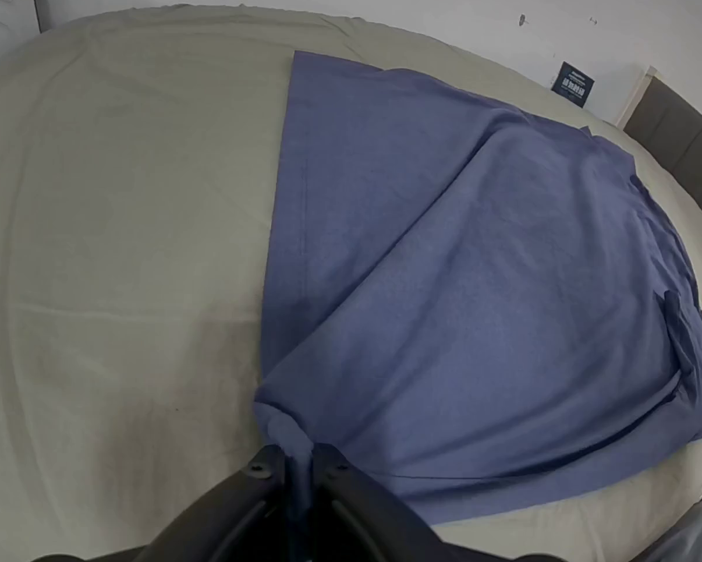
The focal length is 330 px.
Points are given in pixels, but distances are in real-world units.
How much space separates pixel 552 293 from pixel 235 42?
51.5 cm

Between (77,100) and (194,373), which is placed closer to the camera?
(194,373)

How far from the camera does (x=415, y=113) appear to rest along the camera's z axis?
323 millimetres

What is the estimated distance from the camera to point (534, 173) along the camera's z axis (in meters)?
0.323

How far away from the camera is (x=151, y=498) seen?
9.4cm

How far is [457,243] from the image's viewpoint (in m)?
0.227

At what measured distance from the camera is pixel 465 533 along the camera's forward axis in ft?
0.434

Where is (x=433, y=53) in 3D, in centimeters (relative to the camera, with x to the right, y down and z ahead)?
(20.4, -50.5, 62.5)

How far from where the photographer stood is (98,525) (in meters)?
0.078

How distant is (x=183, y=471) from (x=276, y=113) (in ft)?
0.924

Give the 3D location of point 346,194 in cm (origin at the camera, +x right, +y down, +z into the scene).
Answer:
(-0.2, -6.0, 22.6)

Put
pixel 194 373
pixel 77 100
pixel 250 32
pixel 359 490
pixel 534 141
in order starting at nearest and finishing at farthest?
pixel 359 490
pixel 194 373
pixel 77 100
pixel 534 141
pixel 250 32

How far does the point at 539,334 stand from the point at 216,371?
209 mm

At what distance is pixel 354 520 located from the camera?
64 mm

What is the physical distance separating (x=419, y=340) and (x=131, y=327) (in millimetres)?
148

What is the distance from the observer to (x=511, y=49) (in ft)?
2.956

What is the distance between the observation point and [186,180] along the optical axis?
195mm

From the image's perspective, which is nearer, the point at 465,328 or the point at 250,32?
the point at 465,328

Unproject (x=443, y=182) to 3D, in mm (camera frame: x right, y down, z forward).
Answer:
(78, -81, 265)

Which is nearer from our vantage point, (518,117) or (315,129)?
(315,129)

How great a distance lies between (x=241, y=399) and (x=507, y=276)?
0.198 metres

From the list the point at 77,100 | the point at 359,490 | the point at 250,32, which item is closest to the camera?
the point at 359,490

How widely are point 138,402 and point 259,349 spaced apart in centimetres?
6.0
